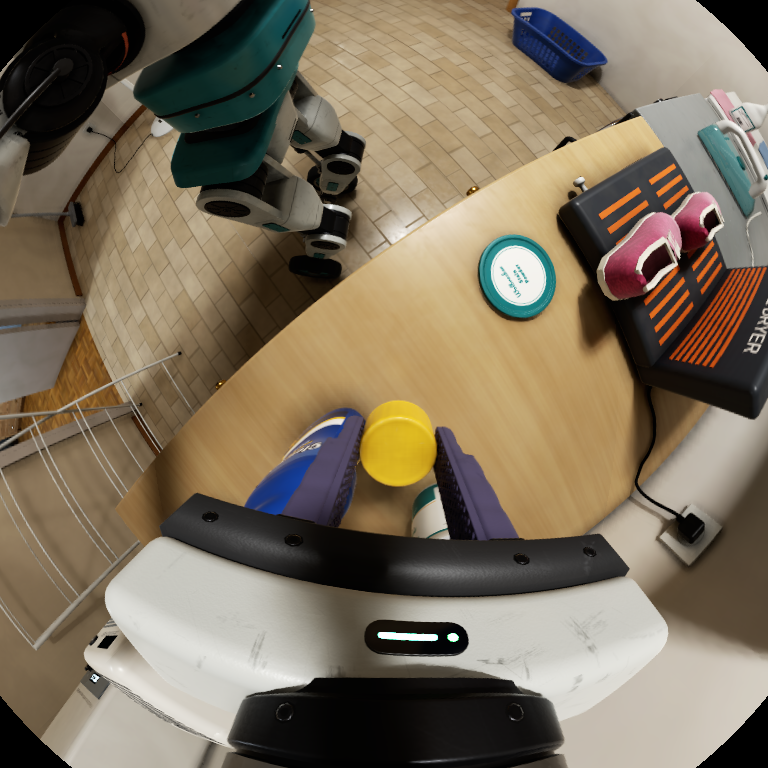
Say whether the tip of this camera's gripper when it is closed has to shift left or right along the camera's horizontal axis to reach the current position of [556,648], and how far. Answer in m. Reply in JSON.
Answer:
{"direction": "right", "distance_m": 0.023}

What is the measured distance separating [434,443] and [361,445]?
44mm

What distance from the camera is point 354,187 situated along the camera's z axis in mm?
1030

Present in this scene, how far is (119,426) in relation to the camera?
119.8 cm

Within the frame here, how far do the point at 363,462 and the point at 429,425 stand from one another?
0.048 metres

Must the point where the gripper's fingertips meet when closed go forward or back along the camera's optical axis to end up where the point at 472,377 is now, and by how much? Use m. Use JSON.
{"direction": "forward", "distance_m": 0.164}

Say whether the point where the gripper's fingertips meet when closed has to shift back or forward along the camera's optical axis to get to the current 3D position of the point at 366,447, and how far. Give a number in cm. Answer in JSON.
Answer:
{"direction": "back", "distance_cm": 2.5}

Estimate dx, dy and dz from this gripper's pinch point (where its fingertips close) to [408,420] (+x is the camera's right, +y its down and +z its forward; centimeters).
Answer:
(0.5, -1.6, -3.0)

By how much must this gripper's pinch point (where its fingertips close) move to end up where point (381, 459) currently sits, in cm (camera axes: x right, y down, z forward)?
(-1.1, 0.9, -2.4)

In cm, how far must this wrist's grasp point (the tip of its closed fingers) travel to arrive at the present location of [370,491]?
23.3

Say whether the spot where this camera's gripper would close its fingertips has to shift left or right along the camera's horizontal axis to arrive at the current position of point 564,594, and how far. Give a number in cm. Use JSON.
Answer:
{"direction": "right", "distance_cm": 3.2}

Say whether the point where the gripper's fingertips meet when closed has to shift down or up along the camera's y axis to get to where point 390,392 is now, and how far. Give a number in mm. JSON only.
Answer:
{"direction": "up", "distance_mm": 27}

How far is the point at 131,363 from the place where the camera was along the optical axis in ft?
4.288

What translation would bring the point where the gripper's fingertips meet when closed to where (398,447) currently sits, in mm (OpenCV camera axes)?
(-1, 1, -26)

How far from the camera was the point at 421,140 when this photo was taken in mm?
1048

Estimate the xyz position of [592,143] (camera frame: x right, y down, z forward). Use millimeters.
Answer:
(340, -392, 286)

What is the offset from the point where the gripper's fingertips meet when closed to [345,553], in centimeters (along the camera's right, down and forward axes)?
(-1.9, 0.3, -14.2)

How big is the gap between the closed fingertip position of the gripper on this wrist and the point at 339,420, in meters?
0.131

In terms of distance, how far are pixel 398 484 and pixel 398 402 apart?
0.183 feet

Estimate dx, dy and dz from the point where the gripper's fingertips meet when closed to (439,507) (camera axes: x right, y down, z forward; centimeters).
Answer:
(5.7, 11.1, 12.9)
